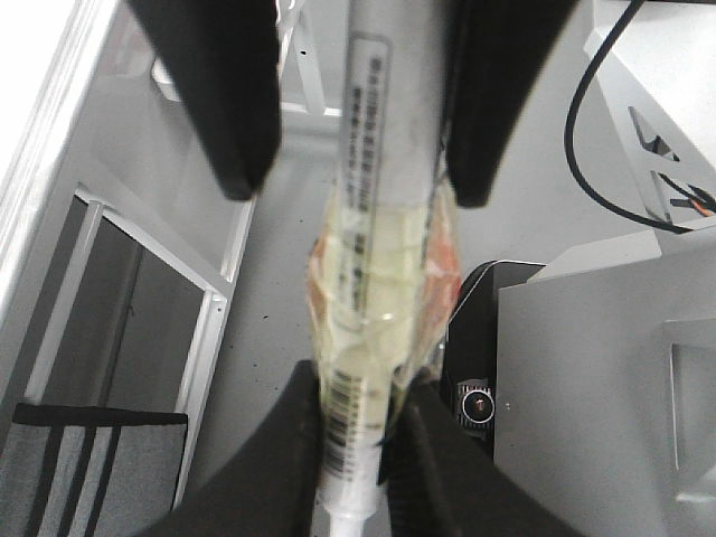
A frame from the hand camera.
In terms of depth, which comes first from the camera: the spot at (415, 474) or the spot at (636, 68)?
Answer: the spot at (415, 474)
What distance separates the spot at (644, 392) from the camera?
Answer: 51.8 centimeters
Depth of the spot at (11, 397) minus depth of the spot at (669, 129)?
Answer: -8.8 centimeters
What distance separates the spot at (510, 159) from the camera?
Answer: 115.5 centimeters
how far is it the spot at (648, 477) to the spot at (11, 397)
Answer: 50.5 centimeters
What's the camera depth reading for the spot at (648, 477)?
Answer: 49.6 centimeters
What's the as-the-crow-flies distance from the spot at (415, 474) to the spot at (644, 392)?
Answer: 51.8 centimeters
